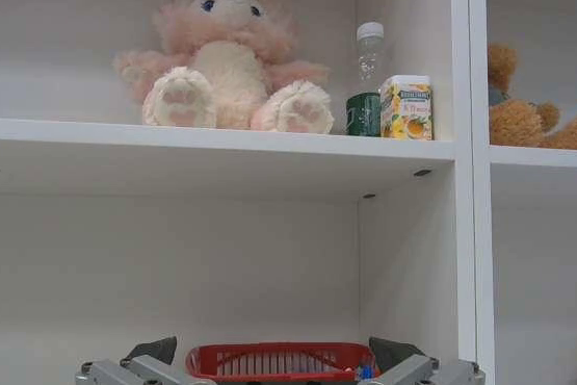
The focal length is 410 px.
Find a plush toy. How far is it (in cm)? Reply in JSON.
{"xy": [228, 74], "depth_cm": 46.0}
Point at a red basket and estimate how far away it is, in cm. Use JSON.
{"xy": [269, 360], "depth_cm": 57.9}
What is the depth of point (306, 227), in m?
0.607
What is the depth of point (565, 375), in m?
0.664
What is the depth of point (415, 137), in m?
0.418
